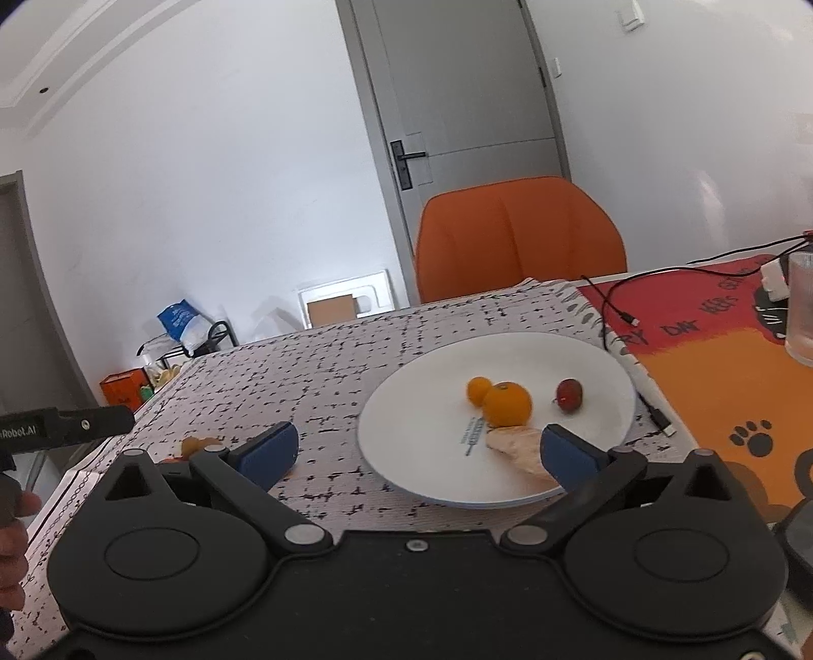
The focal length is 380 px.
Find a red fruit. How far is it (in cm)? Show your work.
Position in the image: (569, 392)
Edge pixels: (568, 378), (568, 414)
Size in the image = 414 - 378 = 36 px
Physical size ~ 2.7 cm
Depth = focal length * physical size / size in the image = 380 * 2.7 / 36 = 28.5 cm
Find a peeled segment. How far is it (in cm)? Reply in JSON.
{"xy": [519, 447], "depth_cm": 22.6}
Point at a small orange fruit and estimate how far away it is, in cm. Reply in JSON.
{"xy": [478, 390], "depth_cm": 31.0}
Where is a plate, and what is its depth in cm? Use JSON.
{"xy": [422, 422], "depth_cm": 30.9}
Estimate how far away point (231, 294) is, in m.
1.88
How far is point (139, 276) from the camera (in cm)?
183.3
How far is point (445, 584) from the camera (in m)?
0.05
